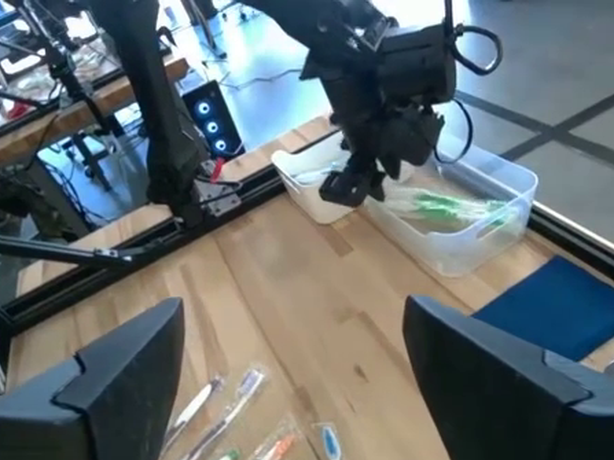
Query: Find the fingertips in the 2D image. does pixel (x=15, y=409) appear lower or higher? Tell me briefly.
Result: Pixel (x=15, y=409) is lower in the 2D image.
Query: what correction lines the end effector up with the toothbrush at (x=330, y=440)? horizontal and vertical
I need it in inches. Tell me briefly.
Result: 2.2 inches right and 11.1 inches down, roughly.
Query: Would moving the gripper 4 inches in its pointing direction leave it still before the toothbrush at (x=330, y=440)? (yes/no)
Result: yes
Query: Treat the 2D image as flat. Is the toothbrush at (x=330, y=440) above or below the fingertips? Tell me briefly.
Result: The toothbrush at (x=330, y=440) appears below the fingertips in the 2D image.
